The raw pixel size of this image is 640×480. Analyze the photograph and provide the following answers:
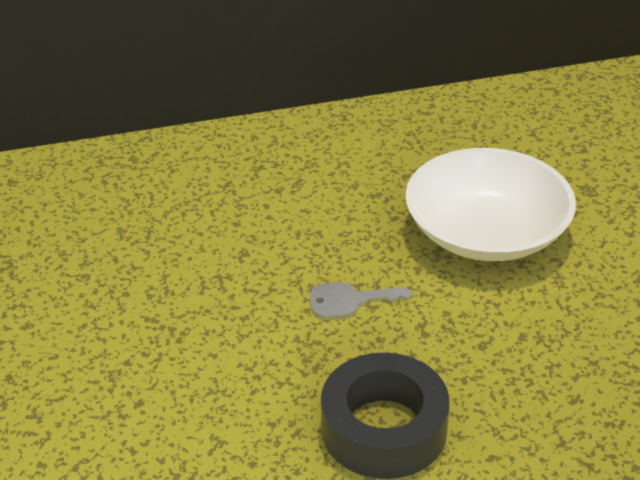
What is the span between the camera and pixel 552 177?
0.599m

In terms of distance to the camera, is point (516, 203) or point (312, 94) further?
point (312, 94)

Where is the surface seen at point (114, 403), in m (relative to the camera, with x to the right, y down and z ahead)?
(-0.090, 0.071, 0.514)

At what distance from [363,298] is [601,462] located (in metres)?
0.137

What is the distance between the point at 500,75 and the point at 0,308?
32.8 centimetres

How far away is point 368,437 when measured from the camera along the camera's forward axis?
0.472m

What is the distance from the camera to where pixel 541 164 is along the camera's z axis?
60.5 centimetres

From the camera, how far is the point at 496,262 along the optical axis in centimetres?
58.1

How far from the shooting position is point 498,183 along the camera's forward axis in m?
0.615

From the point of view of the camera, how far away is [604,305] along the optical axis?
0.556 m

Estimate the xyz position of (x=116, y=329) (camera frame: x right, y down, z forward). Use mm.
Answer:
(-95, 42, 549)

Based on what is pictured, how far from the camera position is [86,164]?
2.127 ft

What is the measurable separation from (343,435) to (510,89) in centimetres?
30.0

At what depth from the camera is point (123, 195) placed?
24.67 inches

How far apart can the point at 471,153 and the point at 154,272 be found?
0.175 metres

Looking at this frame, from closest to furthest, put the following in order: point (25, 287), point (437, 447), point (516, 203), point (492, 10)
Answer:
point (437, 447), point (25, 287), point (516, 203), point (492, 10)

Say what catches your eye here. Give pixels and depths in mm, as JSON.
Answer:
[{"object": "key", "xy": [348, 299], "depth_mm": 558}]

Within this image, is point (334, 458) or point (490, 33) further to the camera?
point (490, 33)
